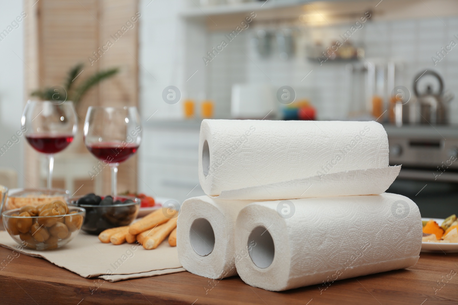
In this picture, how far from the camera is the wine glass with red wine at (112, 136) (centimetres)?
About 112.1 centimetres.
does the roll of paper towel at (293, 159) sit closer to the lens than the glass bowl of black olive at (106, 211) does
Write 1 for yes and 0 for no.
1
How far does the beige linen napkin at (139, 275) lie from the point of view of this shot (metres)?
About 0.829 metres.
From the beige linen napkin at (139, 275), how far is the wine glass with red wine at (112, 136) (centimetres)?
About 35.0 centimetres.
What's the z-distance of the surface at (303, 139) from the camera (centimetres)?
About 85.9 centimetres.
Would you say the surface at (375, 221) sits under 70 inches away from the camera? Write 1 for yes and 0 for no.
1
